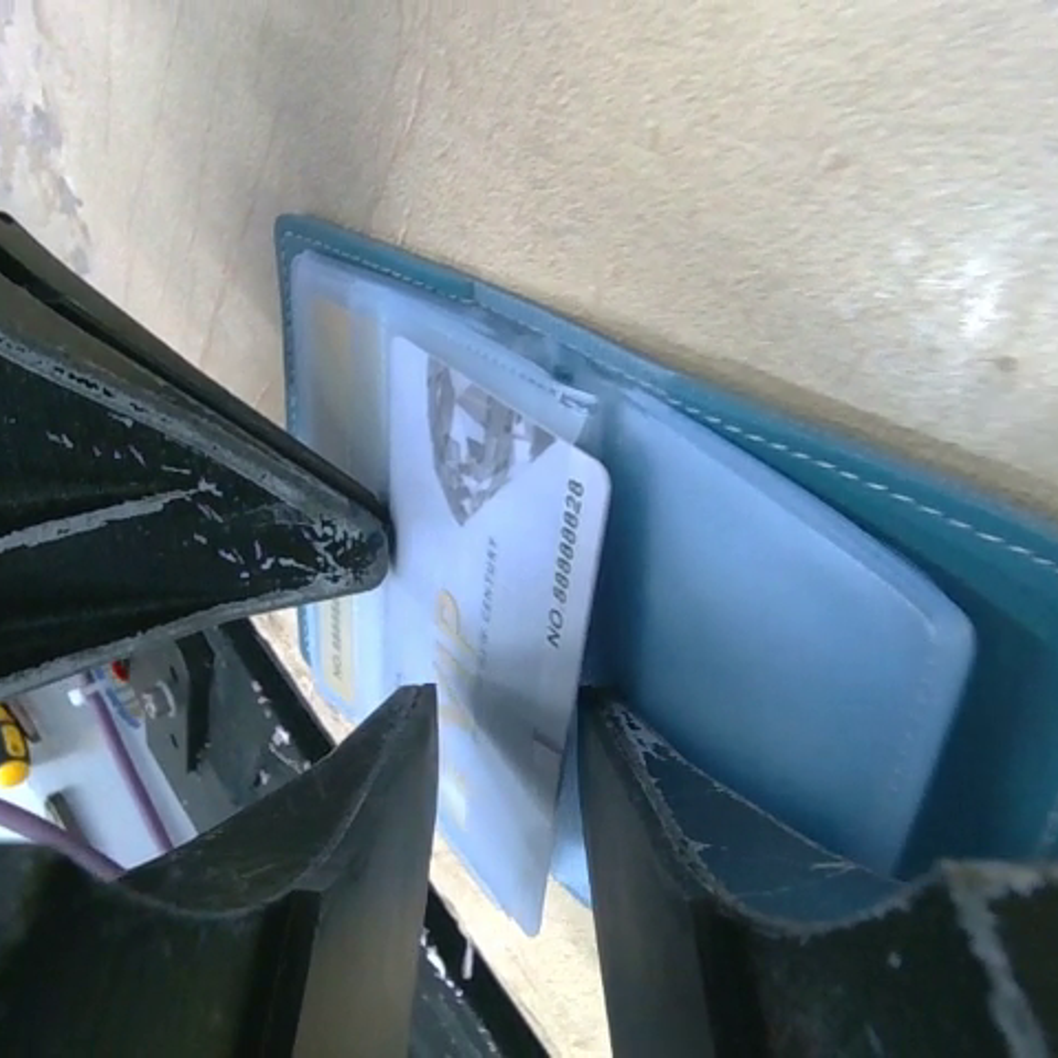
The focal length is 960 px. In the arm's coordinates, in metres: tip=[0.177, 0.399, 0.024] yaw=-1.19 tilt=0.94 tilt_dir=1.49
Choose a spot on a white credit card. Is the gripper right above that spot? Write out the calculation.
White credit card: at (497, 490)
Going straight down, the gripper lands at: (513, 708)
Offset right in the image: about -0.004 m
Offset up in the image: about 0.035 m
Image right, in the arm's axes = (cos(yaw), sin(yaw)) = (cos(-1.19), sin(-1.19)) = (0.372, -0.928)
Image up, in the arm's axes = (-sin(yaw), cos(yaw)) = (0.928, 0.372)
Move = offset right * image right + offset up * image up = -0.004 * (0.372, -0.928) + 0.035 * (0.928, 0.372) = (0.031, 0.017) m
Goal = tip + move = (0.177, 0.399) + (0.031, 0.017) = (0.208, 0.416) m
Distance to move = sqrt(0.031^2 + 0.017^2) = 0.035 m
Lined up (within 0.02 m)? 0.035 >= 0.02, so no
